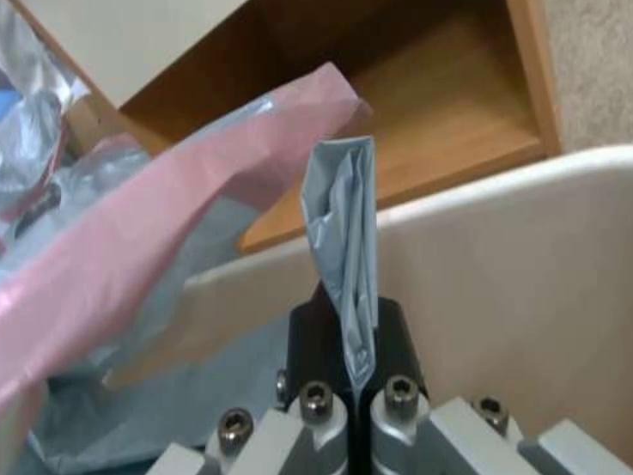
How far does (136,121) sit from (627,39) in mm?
550

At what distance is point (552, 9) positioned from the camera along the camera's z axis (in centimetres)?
54.8

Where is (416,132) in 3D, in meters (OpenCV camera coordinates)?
(0.117, -0.091, 0.488)

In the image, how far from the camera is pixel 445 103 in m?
0.485

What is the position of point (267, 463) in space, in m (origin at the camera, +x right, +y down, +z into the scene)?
(-0.009, 0.031, 0.074)

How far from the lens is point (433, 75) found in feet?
1.703

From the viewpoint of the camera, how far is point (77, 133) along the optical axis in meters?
0.980

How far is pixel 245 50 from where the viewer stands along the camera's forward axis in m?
0.677

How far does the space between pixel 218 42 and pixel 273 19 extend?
0.144 metres

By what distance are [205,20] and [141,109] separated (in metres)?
0.152

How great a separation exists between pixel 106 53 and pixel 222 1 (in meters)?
0.138

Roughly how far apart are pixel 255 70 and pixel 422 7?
26.9 centimetres

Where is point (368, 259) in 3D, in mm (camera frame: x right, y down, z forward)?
(15, 5, 118)

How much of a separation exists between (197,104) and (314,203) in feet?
1.562

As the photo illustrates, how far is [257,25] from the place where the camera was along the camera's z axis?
0.718m

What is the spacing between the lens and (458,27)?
533 millimetres

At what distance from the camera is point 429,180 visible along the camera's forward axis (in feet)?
1.462

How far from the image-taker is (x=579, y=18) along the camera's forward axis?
20.28 inches
